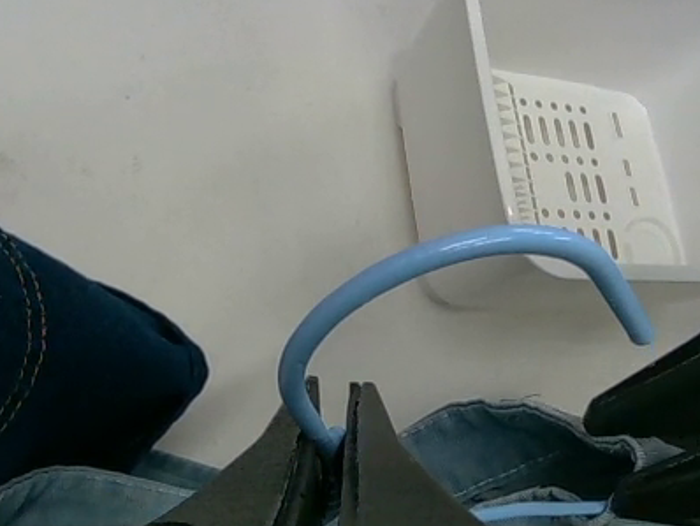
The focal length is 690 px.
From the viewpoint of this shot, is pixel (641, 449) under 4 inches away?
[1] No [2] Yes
1

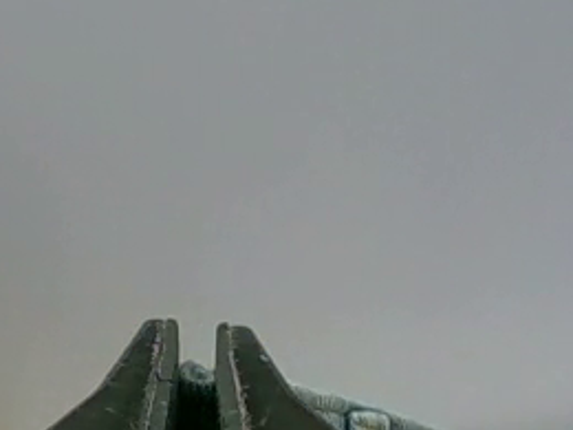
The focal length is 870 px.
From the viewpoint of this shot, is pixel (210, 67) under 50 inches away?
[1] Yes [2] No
1

